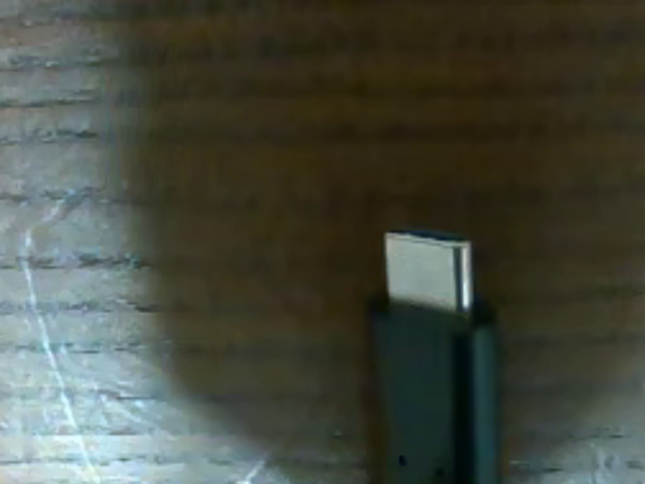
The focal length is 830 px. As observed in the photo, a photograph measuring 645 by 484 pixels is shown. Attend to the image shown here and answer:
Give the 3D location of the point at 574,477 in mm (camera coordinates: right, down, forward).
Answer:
(27, 25, 84)

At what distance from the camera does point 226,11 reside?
0.226ft

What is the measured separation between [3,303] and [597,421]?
5.9 centimetres

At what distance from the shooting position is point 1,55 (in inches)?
2.83

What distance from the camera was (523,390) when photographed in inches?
3.16

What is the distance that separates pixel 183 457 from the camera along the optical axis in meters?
0.087

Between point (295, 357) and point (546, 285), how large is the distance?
0.082ft

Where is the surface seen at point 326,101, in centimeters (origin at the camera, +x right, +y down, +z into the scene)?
(0.1, -1.2, 7.1)

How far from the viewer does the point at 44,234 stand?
0.078 m

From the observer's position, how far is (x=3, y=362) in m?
0.084

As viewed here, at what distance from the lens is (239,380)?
83mm

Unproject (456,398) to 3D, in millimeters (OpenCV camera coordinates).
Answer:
(13, 15, 77)

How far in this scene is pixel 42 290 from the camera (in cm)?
8.1

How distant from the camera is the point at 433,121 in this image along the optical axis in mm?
70

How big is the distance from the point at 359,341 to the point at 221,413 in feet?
0.054
